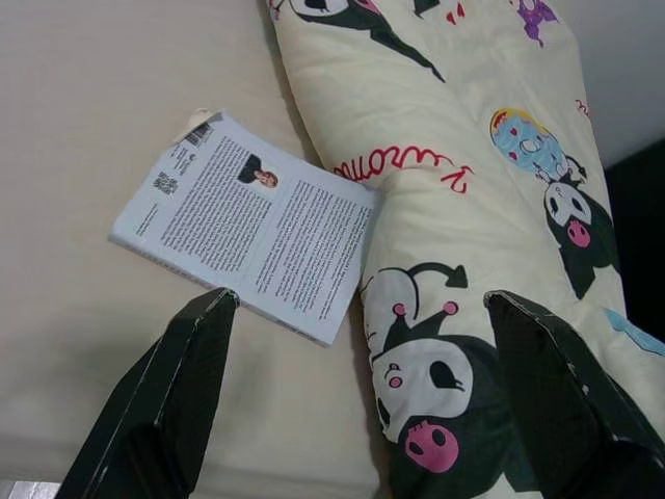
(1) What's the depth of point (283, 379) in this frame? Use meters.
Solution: 0.356 m
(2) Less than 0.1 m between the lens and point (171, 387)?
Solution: yes
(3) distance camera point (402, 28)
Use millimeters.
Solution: 576 mm
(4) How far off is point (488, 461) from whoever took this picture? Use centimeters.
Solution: 30.2 cm
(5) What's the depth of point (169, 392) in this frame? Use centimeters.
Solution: 7.2 cm
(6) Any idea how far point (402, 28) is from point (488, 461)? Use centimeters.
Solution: 52.8 cm
